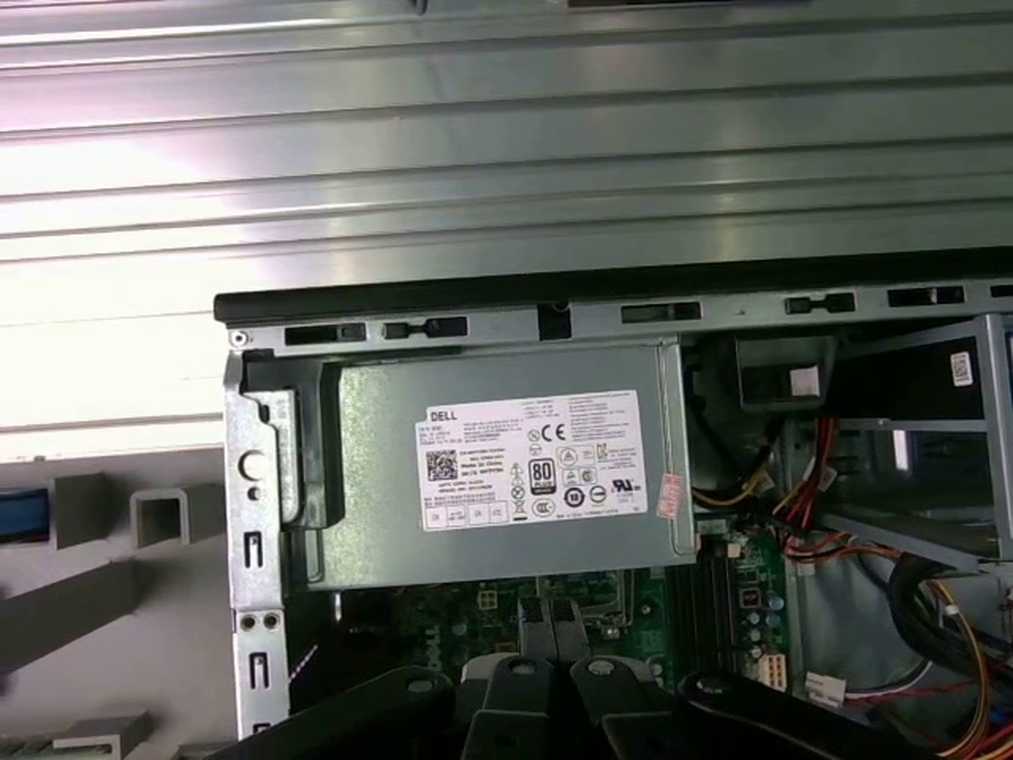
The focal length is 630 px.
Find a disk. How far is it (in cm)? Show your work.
Location: (18, 515)
Opposite edges: (25, 491), (25, 542)
Size in pixels = 542 - 491 = 51 px
Real size ≈ 2.5 cm
Depth = focal length × real size / size in pixels = 630 × 2.5 / 51 = 30.9 cm
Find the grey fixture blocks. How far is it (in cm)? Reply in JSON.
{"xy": [157, 509], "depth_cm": 33.5}
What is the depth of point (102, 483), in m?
0.359
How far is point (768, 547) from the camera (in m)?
0.354
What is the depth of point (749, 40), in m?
0.388
